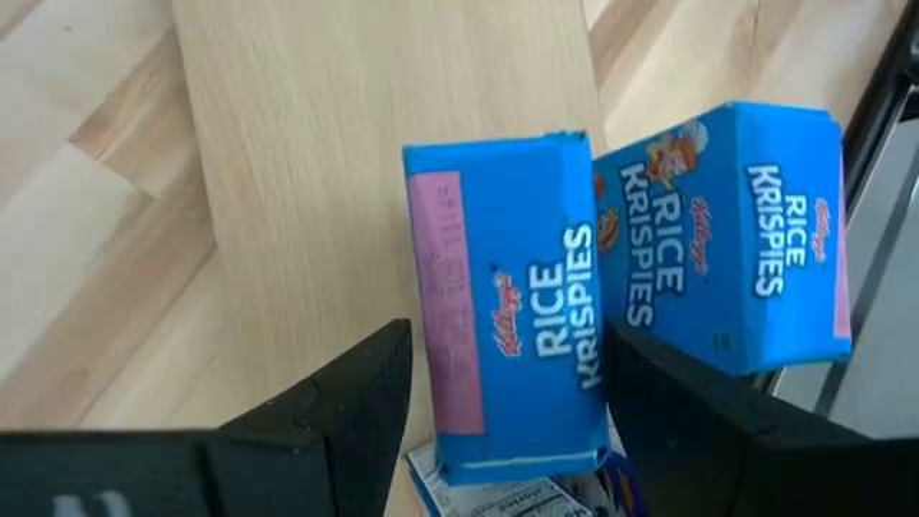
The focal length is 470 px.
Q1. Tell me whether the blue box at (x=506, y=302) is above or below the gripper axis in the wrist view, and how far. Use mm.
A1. Estimate: 14 mm up.

